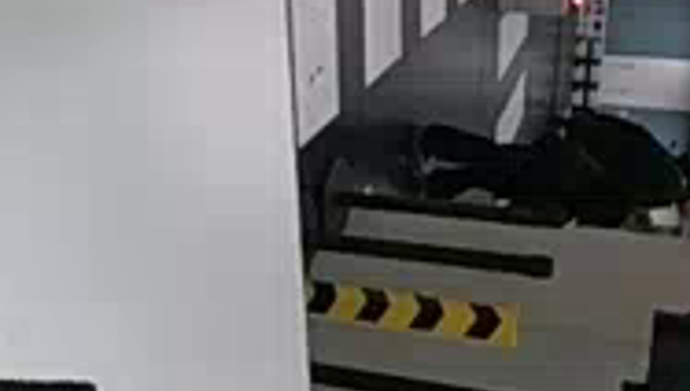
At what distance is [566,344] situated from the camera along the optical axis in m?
2.584

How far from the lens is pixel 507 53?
7278 mm

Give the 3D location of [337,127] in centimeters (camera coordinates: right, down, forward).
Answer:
(-2.3, -27.1, 315.1)

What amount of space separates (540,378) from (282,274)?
2.070 meters

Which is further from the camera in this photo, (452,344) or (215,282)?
(452,344)

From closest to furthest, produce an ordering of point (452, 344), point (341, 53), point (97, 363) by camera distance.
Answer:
point (97, 363), point (452, 344), point (341, 53)

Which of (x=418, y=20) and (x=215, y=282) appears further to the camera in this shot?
(x=418, y=20)

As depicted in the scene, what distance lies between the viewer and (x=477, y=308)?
8.670 ft

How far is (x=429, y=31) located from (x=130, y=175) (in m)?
4.040

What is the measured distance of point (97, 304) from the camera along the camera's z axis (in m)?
0.510

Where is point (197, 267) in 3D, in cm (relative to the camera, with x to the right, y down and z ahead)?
(-11.1, 5.4, 62.4)

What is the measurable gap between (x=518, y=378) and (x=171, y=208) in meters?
2.289

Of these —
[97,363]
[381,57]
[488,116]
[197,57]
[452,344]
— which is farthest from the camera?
[488,116]

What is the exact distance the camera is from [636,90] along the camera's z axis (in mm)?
15002

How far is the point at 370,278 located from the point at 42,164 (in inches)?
99.92

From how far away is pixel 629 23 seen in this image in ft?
48.216

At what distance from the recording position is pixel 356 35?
3.201m

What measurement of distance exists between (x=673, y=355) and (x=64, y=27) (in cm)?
162.6

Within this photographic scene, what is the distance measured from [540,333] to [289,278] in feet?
6.476

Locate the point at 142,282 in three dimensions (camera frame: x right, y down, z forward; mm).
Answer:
(-136, 58, 555)

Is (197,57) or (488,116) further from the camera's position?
(488,116)

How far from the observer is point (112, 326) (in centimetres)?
52.7

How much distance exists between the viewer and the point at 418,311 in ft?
8.858
